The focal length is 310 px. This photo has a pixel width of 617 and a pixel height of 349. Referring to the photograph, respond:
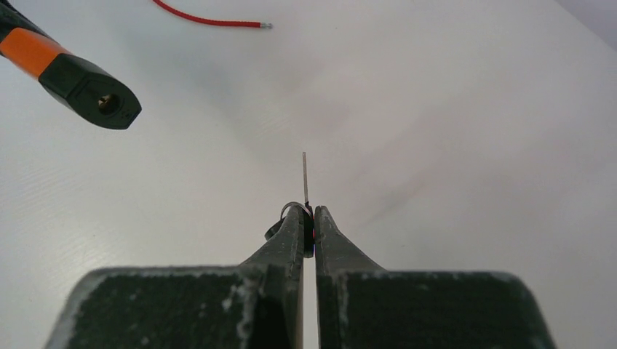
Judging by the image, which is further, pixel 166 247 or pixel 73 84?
pixel 166 247

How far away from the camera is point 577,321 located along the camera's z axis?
0.864ft

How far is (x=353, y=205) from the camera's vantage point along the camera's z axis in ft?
0.94

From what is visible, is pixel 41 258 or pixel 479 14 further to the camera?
pixel 479 14

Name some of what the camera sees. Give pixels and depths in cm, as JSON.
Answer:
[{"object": "key", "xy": [304, 175], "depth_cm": 29.4}]

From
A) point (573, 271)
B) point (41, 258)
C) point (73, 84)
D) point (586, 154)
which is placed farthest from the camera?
point (586, 154)

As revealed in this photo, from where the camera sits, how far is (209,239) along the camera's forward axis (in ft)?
0.87

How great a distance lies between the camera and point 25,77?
310 mm

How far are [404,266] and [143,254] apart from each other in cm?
22.0

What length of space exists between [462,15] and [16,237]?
1.701 ft

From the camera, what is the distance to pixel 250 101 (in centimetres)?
32.0

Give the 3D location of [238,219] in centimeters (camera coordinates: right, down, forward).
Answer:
(-6.4, 3.9, 27.4)

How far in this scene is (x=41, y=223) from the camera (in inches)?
10.22

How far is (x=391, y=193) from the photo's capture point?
29.4 cm

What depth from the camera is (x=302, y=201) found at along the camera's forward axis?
0.28 metres

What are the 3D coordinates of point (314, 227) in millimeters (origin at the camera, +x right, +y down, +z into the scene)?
(1, 19, 112)

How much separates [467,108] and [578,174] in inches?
5.07

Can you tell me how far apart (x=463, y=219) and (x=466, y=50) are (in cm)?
20.9
